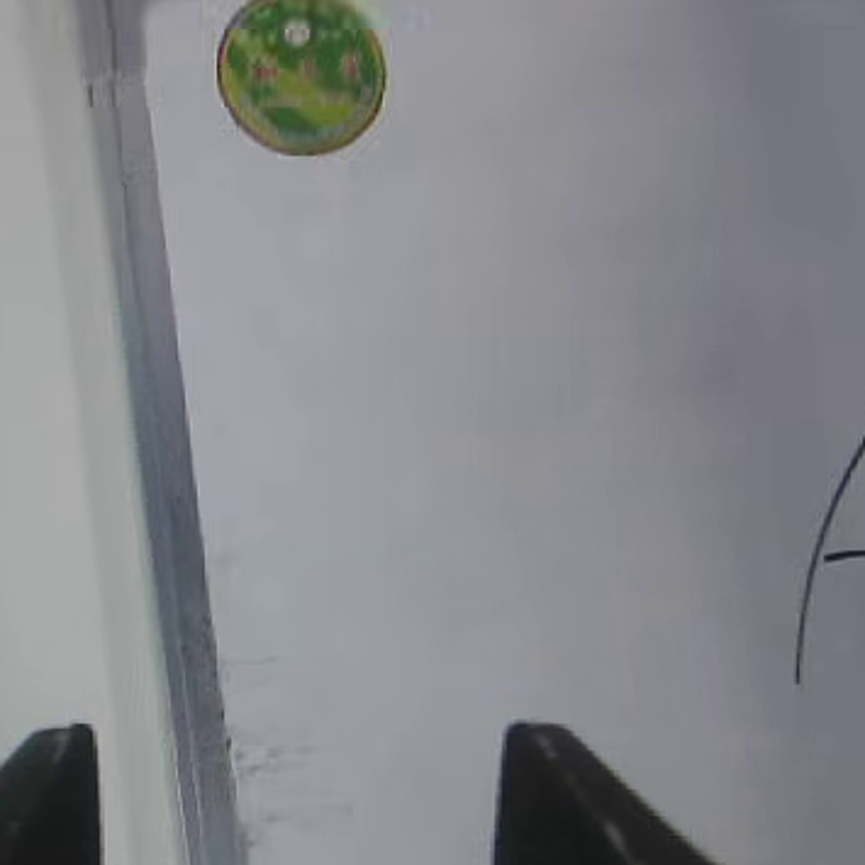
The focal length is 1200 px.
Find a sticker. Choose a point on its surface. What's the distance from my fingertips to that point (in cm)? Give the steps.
Where the fingertips would meet: pixel (305, 850), depth ≈ 12.0 cm
Sticker: pixel (303, 64), depth ≈ 38.4 cm
Forward = object depth − fingertip depth = 38.4 − 12.0 = 26.4 cm
Right of the fingertips ≈ 0.5 cm
Down from the fingertips ≈ -17.3 cm
Distance = √(forward² + right² + down²) = √(26.4² + 0.5² + (-17.3)²) = 31.6 cm
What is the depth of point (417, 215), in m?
0.39
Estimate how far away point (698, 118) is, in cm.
40.0
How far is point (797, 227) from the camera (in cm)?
40.2
